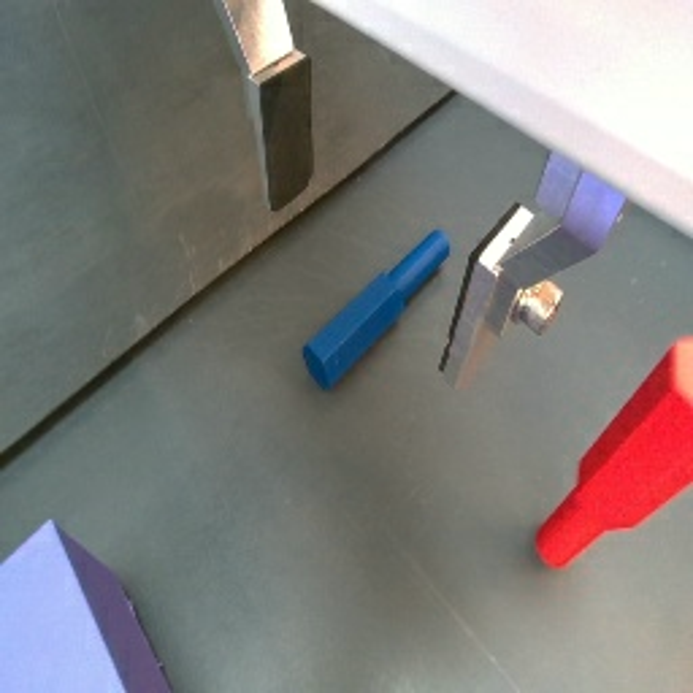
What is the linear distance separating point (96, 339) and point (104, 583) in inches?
3.95

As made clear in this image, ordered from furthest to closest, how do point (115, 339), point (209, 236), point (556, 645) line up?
point (209, 236), point (115, 339), point (556, 645)

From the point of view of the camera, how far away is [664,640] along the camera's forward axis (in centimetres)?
16.9

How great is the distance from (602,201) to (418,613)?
0.450 ft

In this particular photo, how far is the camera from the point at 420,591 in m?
0.177

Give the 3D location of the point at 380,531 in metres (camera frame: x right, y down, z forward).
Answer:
(0.019, 0.061, 0.188)

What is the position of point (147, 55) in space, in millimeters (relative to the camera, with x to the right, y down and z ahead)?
(-100, -116, 220)

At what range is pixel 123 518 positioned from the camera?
191mm

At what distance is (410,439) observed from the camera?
208mm

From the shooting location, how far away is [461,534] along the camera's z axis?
188mm

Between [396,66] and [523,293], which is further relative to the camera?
[396,66]

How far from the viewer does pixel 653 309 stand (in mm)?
246

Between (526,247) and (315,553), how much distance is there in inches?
5.12

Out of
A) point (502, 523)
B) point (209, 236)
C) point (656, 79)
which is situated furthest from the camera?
point (209, 236)

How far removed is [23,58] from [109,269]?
0.078 meters

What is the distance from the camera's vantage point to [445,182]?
298 mm

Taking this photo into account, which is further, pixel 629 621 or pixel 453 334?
pixel 629 621

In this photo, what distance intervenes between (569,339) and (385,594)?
149 mm

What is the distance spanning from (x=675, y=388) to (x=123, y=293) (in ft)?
0.753

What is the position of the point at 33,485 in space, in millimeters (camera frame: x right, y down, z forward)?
(-143, 48, 198)

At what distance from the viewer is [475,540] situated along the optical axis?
0.613 feet

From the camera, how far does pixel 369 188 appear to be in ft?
0.967

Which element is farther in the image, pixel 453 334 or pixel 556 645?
pixel 556 645
